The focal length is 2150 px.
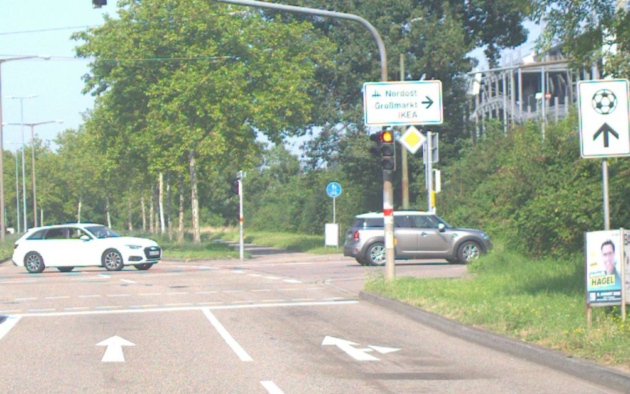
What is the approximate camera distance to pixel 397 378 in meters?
21.0

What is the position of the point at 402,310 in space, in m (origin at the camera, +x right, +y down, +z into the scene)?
(1.43, 1.83, 35.13)

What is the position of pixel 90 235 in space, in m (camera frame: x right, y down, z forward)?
(-6.62, 1.13, 63.23)

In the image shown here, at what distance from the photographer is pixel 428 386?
20201 mm

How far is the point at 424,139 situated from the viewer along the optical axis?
4317 cm

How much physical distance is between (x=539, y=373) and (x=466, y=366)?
1.29m

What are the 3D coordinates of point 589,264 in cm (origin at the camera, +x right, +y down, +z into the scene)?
(522, 128, 4127)

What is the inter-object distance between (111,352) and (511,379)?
19.2 feet

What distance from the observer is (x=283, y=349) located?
85.4ft

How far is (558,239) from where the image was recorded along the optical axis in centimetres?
4509

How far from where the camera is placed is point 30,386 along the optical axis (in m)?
19.8

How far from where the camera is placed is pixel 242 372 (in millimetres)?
21936

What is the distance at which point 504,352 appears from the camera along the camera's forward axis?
83.2 ft

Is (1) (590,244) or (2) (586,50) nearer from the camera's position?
(2) (586,50)

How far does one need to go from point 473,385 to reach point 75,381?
3803mm

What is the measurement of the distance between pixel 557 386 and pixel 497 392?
2.94 feet

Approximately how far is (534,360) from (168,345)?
16.0ft

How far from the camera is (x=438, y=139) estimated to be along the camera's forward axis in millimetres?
43145

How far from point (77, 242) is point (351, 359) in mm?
40066
